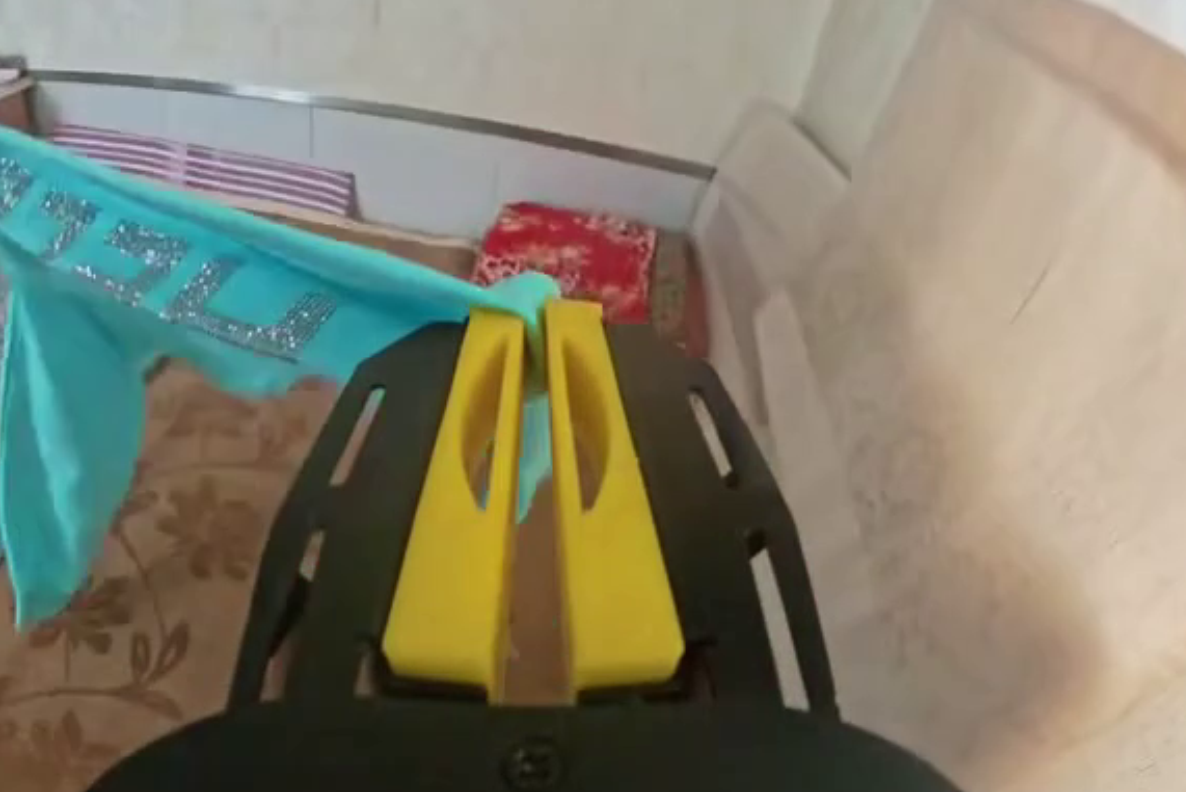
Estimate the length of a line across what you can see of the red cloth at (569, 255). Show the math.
Real span ≈ 38.5 cm
Edges: (488, 234), (650, 277)
Span in the image = √((650 - 488)² + (277 - 234)²) = 168 px
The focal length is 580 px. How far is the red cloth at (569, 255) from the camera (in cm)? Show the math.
Distance from the camera = focal length × real span / span in the image = 580 × 38.5 / 168 = 132.9 cm
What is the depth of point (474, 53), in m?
1.36
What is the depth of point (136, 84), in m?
1.52
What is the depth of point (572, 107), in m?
1.40
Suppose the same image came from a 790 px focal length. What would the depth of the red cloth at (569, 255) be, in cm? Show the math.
Distance from the camera = focal length × real span / span in the image = 790 × 38.5 / 168 = 181.0 cm
